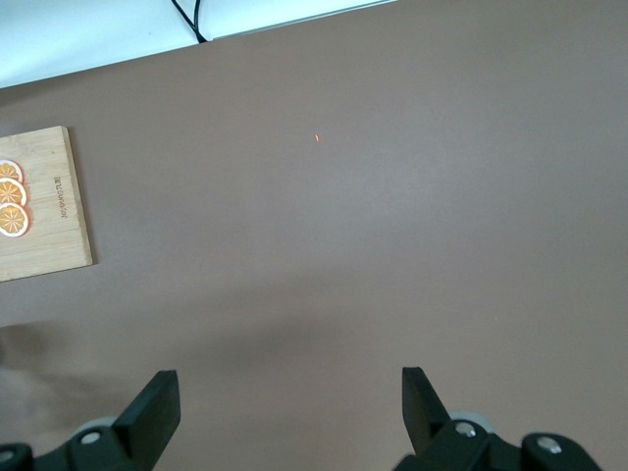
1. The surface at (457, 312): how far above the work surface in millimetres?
0 mm.
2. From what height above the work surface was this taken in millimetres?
625 mm.
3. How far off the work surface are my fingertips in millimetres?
464 mm.
